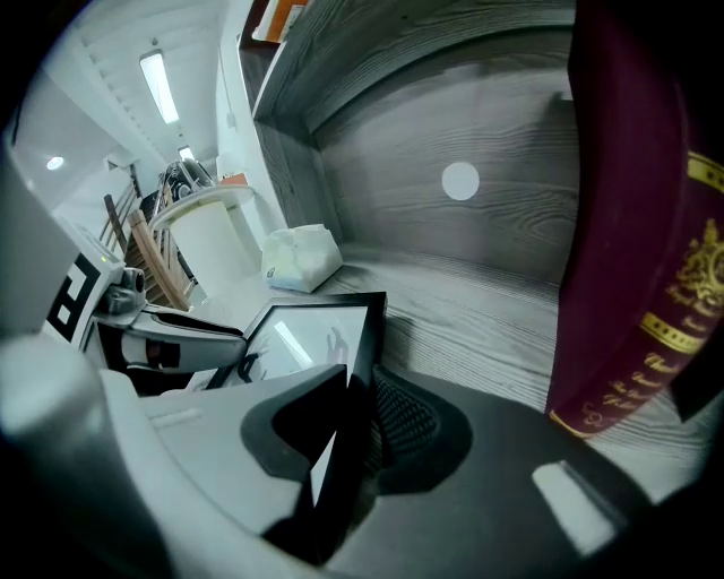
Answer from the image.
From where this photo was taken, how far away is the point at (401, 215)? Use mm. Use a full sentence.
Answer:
The point at (401, 215) lies at roughly 277 mm from the camera.
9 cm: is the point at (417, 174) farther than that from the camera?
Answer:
yes
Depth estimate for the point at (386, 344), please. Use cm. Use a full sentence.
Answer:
The camera is separated from the point at (386, 344) by 14.5 cm.
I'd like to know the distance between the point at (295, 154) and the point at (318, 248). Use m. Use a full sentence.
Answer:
The actual distance between the point at (295, 154) and the point at (318, 248) is close to 0.250 m.
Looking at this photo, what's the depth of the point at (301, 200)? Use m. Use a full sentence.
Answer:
From where the picture was taken, the point at (301, 200) is about 0.353 m away.
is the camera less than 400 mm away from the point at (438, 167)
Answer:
yes
